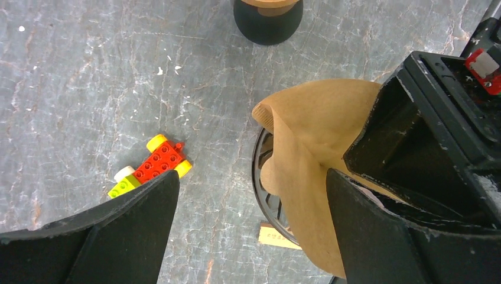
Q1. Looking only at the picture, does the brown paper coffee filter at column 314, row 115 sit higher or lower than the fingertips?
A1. higher

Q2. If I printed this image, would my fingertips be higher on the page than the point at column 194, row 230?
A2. yes

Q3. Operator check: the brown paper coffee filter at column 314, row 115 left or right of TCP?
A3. right

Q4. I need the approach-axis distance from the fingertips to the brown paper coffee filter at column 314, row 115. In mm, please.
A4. 24

